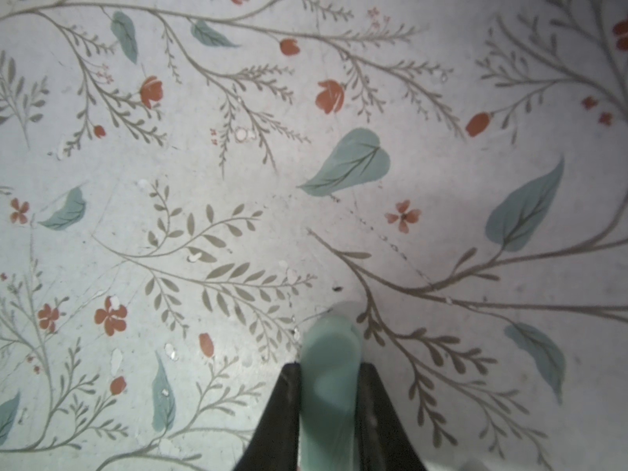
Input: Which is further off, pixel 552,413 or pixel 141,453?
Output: Pixel 141,453.
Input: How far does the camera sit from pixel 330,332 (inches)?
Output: Roughly 3.7 in.
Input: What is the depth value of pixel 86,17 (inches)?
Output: Roughly 4.8 in.
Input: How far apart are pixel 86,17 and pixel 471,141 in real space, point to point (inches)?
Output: Roughly 6.8 in.
